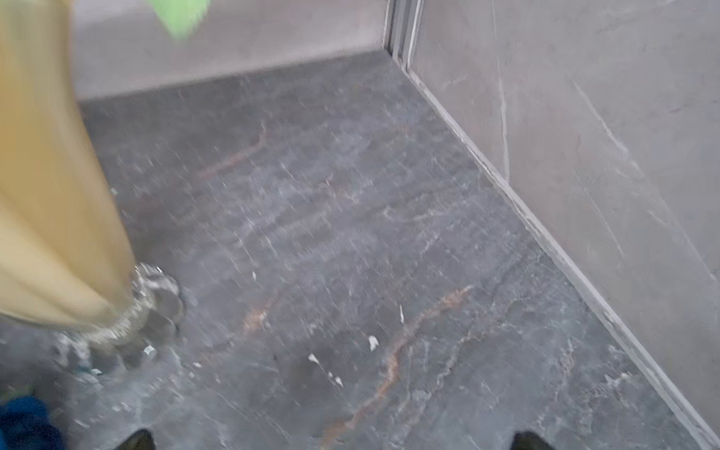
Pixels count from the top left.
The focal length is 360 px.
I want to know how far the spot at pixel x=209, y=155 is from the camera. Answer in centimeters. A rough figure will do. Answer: 38 cm.
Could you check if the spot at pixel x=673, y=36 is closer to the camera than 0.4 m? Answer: Yes.
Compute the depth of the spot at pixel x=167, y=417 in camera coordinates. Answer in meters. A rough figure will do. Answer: 0.23 m.
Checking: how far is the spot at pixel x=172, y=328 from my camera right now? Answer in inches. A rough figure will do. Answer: 11 in.
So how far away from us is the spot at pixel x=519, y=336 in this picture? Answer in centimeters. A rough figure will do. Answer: 29 cm.
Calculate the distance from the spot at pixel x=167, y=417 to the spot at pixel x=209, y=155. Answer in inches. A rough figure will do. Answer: 10 in.
